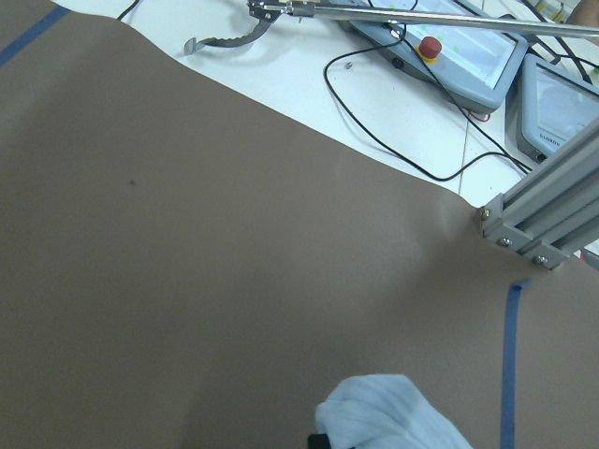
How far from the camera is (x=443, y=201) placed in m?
0.356

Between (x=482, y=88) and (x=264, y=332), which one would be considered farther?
(x=482, y=88)

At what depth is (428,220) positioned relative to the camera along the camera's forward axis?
34.1 cm

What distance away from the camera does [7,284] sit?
0.738ft

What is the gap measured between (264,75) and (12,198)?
13.37 inches

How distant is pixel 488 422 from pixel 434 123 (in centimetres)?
41.5

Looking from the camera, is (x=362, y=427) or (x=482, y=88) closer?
(x=362, y=427)

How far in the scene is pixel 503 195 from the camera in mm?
341

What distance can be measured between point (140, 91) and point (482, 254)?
286 mm

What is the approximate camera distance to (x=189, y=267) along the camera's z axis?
10.26 inches

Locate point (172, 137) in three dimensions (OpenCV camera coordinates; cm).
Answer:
(-8.9, -6.3, 30.6)

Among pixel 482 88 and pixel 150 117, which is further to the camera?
pixel 482 88

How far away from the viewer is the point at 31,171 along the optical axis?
260mm

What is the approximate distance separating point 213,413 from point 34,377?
0.088m

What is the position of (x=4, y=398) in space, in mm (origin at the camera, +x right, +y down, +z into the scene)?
(-136, 79, 199)

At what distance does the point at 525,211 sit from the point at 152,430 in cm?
28.0

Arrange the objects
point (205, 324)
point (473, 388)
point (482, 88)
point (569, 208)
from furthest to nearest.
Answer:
1. point (482, 88)
2. point (569, 208)
3. point (473, 388)
4. point (205, 324)

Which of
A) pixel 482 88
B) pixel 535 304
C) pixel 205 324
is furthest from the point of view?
pixel 482 88

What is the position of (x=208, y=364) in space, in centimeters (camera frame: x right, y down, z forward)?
(-5.0, 7.4, 23.5)

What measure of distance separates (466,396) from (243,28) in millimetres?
486

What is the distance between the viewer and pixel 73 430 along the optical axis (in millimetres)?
202

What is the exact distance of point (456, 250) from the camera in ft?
1.095

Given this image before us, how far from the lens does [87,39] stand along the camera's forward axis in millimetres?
326
